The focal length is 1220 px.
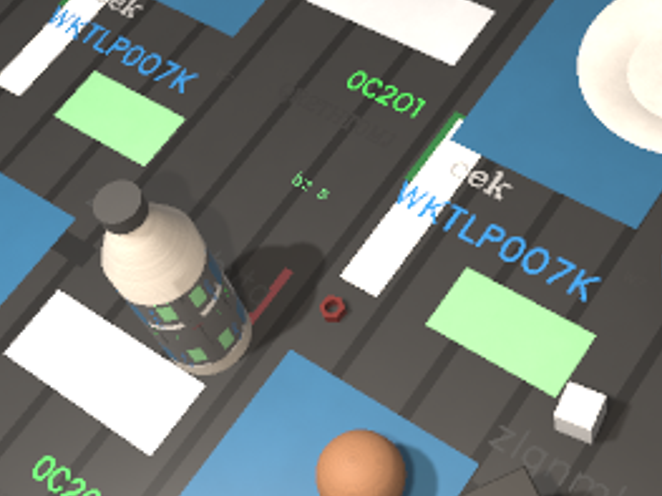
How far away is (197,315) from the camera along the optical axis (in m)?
0.79

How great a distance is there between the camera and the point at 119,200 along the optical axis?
71.9cm

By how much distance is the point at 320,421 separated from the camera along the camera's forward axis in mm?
822

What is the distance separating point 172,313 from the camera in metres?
0.78
